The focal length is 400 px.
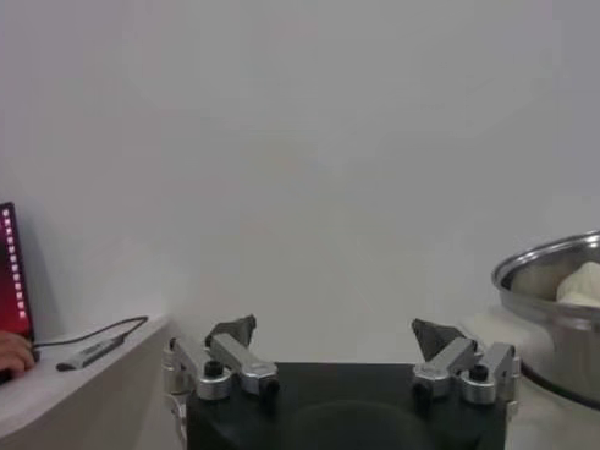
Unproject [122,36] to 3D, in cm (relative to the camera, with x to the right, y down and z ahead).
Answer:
(-29.9, -31.8, 69.0)

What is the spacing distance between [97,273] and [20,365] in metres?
0.221

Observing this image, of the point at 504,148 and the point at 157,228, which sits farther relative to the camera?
the point at 157,228

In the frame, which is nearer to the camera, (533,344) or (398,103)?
(533,344)

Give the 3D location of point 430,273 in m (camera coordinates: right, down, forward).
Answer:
(0.217, 0.080, 0.656)

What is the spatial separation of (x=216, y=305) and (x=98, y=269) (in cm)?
22.1

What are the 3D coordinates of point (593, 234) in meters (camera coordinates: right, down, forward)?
(0.328, 0.010, 0.431)

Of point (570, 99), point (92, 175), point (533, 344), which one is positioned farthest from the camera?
point (92, 175)

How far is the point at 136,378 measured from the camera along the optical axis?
73.5 cm

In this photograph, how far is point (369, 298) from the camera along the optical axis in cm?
67.0

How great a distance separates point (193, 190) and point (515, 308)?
53.0 cm

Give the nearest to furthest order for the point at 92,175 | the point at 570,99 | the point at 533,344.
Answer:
the point at 533,344
the point at 570,99
the point at 92,175

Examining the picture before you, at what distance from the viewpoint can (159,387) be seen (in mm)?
731

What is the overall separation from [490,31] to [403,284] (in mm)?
427

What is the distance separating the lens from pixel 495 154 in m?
0.630

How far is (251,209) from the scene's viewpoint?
684 mm

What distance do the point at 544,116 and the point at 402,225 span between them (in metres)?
0.281

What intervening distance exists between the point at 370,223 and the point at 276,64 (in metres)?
0.303

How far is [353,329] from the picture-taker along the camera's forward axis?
26.67 inches

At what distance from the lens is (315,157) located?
0.665 m

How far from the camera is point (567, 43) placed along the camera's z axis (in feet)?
1.983

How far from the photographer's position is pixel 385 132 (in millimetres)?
649

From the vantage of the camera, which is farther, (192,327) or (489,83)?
(192,327)
